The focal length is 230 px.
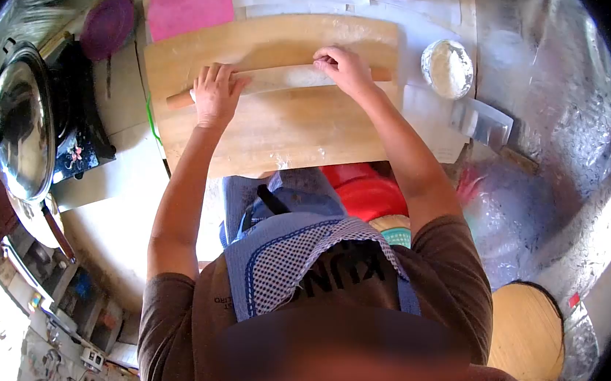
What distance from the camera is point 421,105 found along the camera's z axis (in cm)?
50.9

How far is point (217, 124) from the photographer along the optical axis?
0.347 m

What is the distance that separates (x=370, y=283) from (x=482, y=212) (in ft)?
1.906

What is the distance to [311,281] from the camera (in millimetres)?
243

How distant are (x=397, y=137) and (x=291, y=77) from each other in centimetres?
22.0

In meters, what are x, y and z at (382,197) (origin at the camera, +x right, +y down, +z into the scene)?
(0.350, 0.029, 0.993)

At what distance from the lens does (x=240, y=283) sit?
8.89 inches

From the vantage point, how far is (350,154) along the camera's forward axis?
54.3 cm

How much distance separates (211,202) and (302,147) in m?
1.136

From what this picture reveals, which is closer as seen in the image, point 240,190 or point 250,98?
point 250,98

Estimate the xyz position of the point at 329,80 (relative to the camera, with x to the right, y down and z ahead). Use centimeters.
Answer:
(4.9, -21.1, 39.5)

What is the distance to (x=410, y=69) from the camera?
1.517ft

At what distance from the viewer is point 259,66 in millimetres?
402

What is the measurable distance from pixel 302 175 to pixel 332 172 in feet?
1.642

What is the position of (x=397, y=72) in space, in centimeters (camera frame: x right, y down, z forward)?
(22.1, -28.1, 45.3)

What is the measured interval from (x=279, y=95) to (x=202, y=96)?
0.164 m

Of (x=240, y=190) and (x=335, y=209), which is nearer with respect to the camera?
(x=335, y=209)

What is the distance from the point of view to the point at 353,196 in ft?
3.094

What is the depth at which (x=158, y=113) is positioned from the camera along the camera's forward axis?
15.57 inches

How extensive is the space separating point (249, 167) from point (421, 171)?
0.372 meters
